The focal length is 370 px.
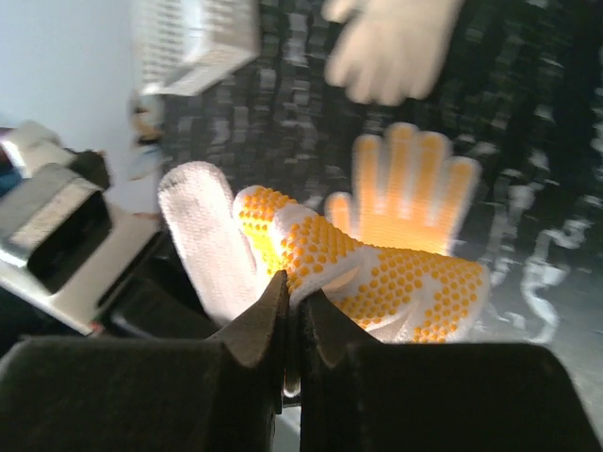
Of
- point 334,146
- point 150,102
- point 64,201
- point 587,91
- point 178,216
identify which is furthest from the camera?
point 150,102

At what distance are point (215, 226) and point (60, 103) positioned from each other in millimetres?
697

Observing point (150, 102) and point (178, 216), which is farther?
point (150, 102)

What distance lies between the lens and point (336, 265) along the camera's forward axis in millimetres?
128

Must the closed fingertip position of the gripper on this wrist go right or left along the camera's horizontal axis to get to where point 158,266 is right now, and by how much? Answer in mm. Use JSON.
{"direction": "left", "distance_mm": 66}

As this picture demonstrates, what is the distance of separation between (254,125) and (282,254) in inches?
16.59

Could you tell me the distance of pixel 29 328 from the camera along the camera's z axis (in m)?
0.20

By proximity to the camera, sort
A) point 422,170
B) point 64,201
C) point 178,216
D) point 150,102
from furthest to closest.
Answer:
point 150,102, point 422,170, point 178,216, point 64,201

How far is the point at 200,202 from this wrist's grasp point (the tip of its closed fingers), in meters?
0.06

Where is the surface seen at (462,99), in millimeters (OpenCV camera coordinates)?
(136, -112, 313)

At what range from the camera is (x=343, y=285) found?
132mm

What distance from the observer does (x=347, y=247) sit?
13.6 cm

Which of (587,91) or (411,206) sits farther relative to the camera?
(411,206)

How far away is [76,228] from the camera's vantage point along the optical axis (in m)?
0.15

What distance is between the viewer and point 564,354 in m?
0.27

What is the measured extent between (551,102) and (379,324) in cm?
23.9

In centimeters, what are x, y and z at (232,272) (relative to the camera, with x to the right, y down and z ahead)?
(-3.2, 1.9, 16.8)

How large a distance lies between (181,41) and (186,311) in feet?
1.99

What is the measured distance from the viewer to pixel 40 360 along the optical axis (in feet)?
0.10

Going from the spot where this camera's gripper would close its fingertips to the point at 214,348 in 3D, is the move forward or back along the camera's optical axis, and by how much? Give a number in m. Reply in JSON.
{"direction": "back", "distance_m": 0.116}

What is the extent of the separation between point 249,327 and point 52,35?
0.80m

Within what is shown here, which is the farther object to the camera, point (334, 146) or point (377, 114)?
point (334, 146)

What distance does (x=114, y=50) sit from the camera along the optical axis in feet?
2.37

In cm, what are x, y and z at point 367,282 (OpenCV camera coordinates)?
(2.4, 1.9, 13.5)

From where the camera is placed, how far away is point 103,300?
16.8cm

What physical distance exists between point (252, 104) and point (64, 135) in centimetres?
41.3

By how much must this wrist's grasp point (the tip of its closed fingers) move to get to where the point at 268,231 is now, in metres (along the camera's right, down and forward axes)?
(-0.011, -0.019, 0.001)
